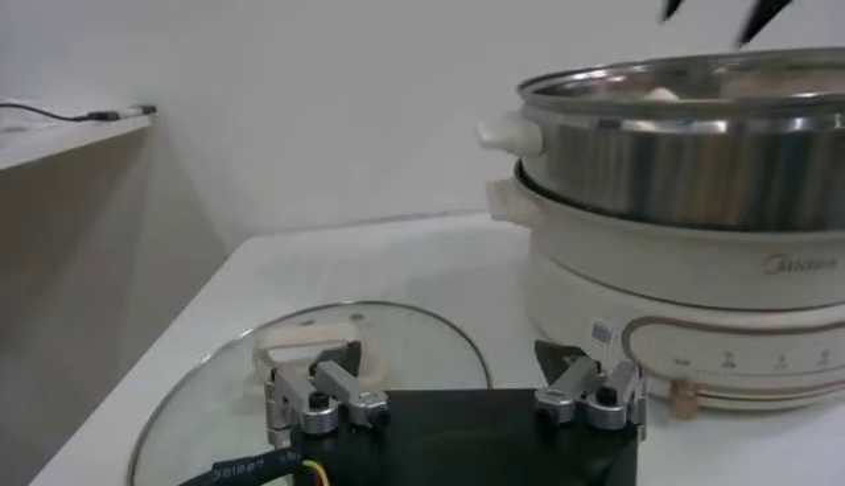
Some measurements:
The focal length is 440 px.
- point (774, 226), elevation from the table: 15.1 centimetres.
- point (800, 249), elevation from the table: 13.5 centimetres.
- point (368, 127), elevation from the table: 15.3 centimetres.
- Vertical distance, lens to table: 26.5 centimetres.
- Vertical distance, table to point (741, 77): 19.3 centimetres.
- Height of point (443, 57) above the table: 23.5 centimetres.
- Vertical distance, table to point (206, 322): 0.0 centimetres.
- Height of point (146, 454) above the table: 0.0 centimetres.
